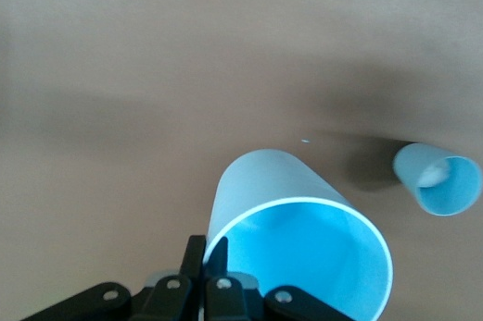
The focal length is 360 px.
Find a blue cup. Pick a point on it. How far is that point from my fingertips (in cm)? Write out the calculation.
Where the fingertips would meet: at (207, 270), depth ≈ 16.4 cm
Blue cup: at (444, 180), depth ≈ 46.4 cm
Ahead = object depth - fingertip depth = 46.4 - 16.4 = 30.0 cm
Right of the fingertips ≈ 29.0 cm
Down from the fingertips ≈ -0.2 cm
Total distance = √(ahead² + right² + down²) = √(30.0² + 29.0² + (-0.2)²) = 41.7 cm
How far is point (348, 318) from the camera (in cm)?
10.0
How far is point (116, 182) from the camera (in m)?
0.493
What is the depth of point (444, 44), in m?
0.449
